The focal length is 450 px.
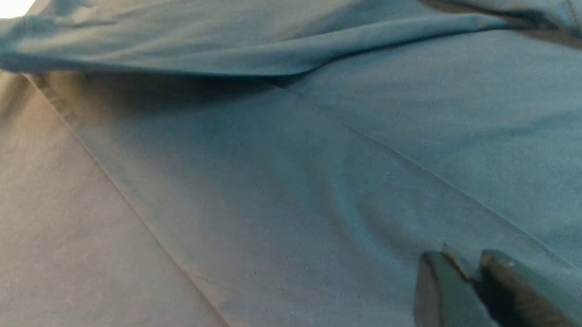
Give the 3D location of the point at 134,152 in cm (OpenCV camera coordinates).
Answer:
(-13.8, -1.0, 40.4)

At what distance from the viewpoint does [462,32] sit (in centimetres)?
41.2

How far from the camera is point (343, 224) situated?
1.132ft

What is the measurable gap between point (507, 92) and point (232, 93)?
23.7 cm

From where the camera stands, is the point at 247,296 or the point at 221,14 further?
the point at 221,14

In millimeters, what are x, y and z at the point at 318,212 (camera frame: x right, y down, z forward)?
(21, 38, 352)

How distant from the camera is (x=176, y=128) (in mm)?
411

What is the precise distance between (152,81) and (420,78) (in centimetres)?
25.1

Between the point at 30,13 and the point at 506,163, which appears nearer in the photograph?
the point at 506,163

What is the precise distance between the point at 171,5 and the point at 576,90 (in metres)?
0.39

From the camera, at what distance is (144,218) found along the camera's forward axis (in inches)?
14.63

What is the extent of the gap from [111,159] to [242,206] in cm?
13.2

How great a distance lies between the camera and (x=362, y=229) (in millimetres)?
341

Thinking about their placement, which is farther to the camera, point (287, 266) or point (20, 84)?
point (20, 84)

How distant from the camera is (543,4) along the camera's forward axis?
41.0cm

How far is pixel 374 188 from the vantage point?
1.163 feet

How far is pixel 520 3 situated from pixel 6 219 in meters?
0.49

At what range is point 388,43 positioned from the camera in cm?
41.6

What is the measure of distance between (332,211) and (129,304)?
16.7 centimetres

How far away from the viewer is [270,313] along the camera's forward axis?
0.32 meters

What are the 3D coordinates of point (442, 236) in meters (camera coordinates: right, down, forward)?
(0.111, 0.054, 0.331)
